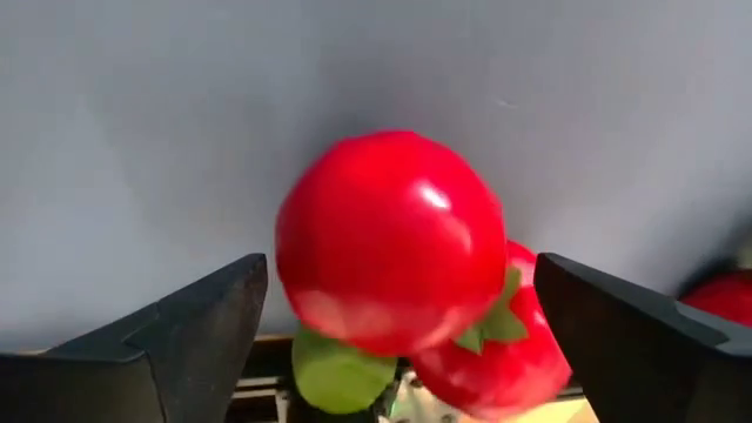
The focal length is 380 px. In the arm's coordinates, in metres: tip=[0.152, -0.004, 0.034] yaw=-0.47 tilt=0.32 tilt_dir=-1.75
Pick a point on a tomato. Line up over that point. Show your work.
Tomato: at (394, 240)
Where the gripper would land: (412, 277)
Offset right in the image ≈ -0.005 m
Offset up in the image ≈ 0.013 m
Image right, in the arm's axes = (cos(yaw), sin(yaw)) = (cos(-0.47), sin(-0.47)) = (0.892, -0.453)
Image up, in the arm's axes = (-sin(yaw), cos(yaw)) = (0.453, 0.892)
Move = offset right · image right + offset up · image up = -0.005 · (0.892, -0.453) + 0.013 · (0.453, 0.892) = (0.001, 0.014) m
New position = tip + move = (0.152, -0.004) + (0.001, 0.014) = (0.153, 0.010) m
Distance to move = √(0.001² + 0.014²) = 0.014 m
Lined up already (within 0.02 m)? 0.014 < 0.02, so yes
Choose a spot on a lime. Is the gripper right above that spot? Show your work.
Lime: at (335, 375)
Where the gripper would land: (412, 277)
Offset right in the image ≈ -0.027 m
Offset up in the image ≈ -0.077 m
Image right, in the arm's axes = (cos(yaw), sin(yaw)) = (cos(-0.47), sin(-0.47)) = (0.892, -0.453)
Image up, in the arm's axes = (-sin(yaw), cos(yaw)) = (0.453, 0.892)
Move = offset right · image right + offset up · image up = -0.027 · (0.892, -0.453) + (-0.077) · (0.453, 0.892) = (-0.059, -0.056) m
New position = tip + move = (0.152, -0.004) + (-0.059, -0.056) = (0.093, -0.060) m
Distance to move = √((-0.059)² + (-0.056)²) = 0.081 m
Lined up (within 0.02 m)? 0.081 ≥ 0.02, so no
